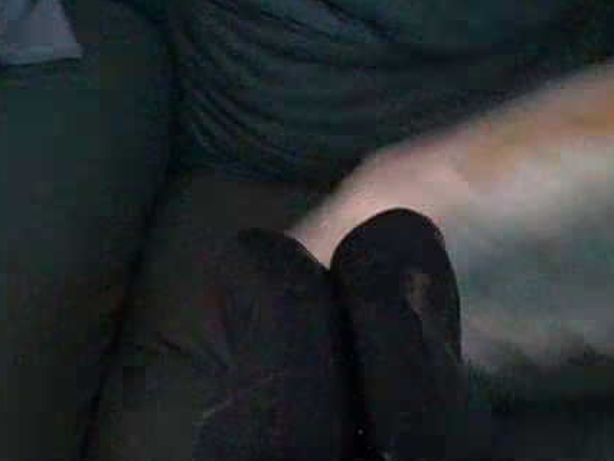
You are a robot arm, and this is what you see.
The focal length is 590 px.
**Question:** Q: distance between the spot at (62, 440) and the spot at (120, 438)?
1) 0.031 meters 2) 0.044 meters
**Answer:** 2

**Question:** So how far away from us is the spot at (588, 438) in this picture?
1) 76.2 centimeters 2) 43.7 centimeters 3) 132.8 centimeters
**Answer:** 2

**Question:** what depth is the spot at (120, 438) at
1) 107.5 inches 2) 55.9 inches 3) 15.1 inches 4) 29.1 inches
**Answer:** 3

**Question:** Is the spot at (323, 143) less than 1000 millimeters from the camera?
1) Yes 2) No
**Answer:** 1

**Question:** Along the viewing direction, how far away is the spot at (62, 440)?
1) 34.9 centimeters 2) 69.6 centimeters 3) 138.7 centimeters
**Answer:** 1

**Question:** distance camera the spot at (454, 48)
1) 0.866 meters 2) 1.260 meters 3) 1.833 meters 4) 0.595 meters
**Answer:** 4

